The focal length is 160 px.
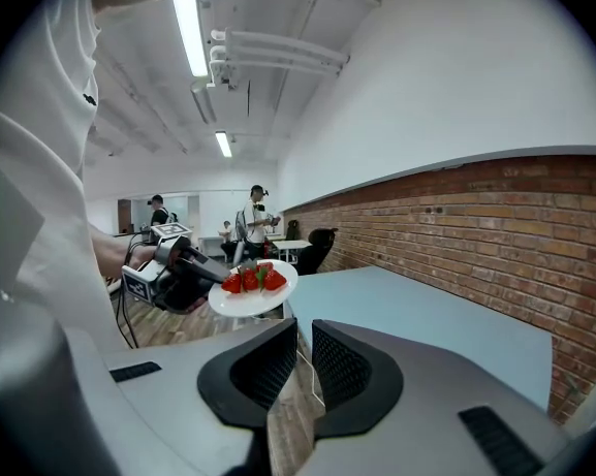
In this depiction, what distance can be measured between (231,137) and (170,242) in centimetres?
364.6

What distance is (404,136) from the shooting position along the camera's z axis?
2.316ft

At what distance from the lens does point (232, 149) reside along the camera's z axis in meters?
3.58

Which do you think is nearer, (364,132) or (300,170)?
(364,132)

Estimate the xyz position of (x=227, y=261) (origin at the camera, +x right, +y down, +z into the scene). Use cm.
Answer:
(-198.3, 66.2, 420.0)

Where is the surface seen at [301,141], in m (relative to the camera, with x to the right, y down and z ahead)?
(0.041, -1.628, 2.422)

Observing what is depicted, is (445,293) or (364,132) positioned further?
(364,132)

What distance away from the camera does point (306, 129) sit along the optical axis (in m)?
2.19

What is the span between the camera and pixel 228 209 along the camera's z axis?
13.914 ft

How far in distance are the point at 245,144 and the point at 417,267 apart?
4.10m

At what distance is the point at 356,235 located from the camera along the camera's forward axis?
141.2 cm

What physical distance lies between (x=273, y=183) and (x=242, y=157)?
119.0cm

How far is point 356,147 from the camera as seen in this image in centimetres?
113.1

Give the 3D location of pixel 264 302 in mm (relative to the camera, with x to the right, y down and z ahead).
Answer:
(-50, 95, 221)

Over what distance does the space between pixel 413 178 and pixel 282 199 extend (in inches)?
127.94

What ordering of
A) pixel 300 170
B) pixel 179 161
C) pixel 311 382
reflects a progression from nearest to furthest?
pixel 311 382 → pixel 300 170 → pixel 179 161

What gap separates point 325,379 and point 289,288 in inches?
6.55

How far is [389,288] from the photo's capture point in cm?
75.1

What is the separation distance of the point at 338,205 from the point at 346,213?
0.589 ft

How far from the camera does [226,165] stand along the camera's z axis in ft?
13.44

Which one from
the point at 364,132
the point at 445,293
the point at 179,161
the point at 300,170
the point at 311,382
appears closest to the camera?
the point at 445,293

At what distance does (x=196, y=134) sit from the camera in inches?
116.23

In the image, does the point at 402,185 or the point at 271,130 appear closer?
the point at 402,185
